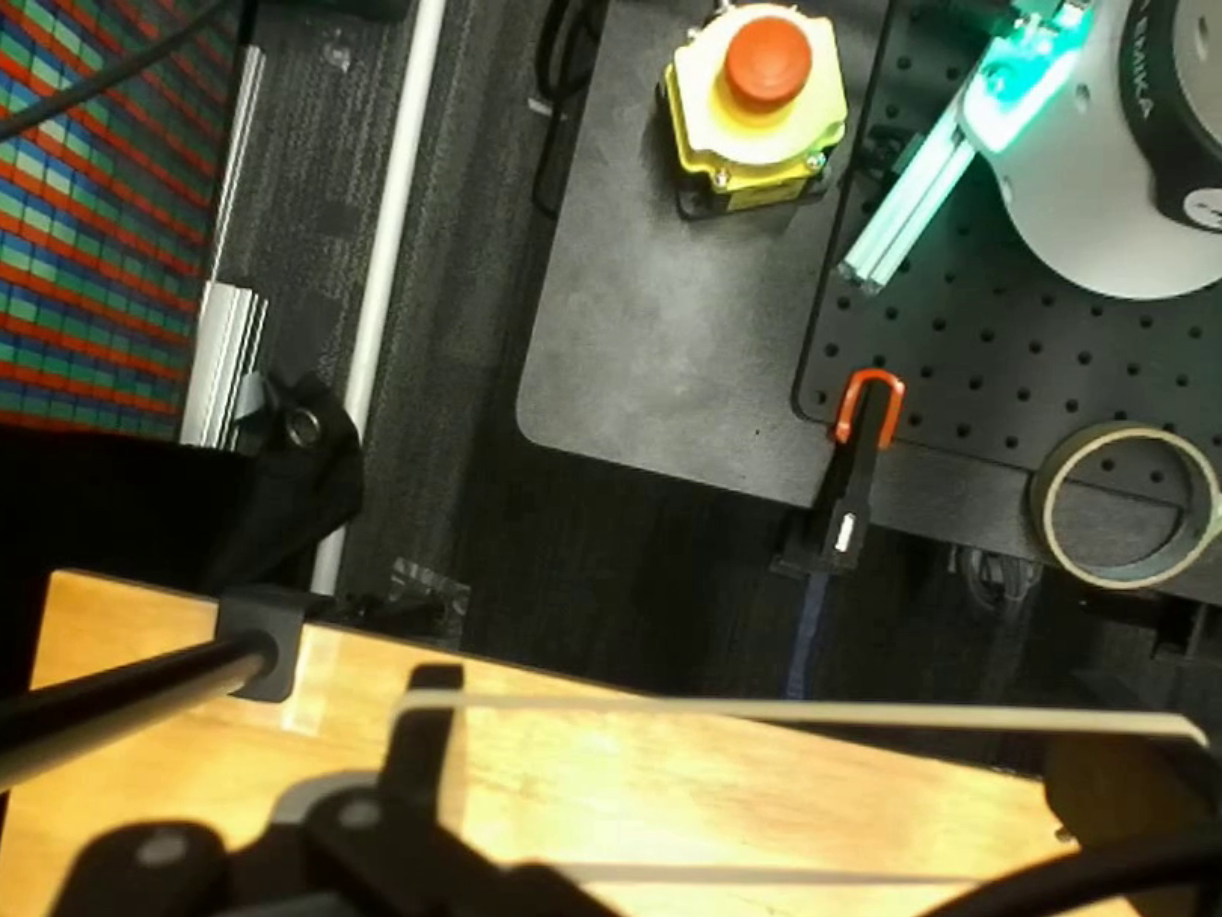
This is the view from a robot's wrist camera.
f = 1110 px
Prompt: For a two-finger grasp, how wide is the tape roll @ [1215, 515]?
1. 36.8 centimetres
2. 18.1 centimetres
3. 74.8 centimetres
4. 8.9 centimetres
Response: 4

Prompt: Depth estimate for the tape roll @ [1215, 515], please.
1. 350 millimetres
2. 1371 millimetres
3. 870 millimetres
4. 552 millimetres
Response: 4

